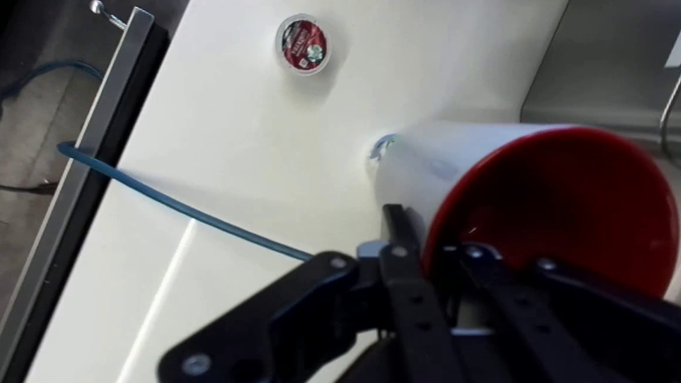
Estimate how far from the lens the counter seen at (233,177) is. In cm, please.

41.7

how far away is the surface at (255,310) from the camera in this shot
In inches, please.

3.9

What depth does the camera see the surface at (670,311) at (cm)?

10.1

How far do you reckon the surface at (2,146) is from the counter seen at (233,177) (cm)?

102.9

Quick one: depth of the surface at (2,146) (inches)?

43.2

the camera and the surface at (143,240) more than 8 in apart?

yes

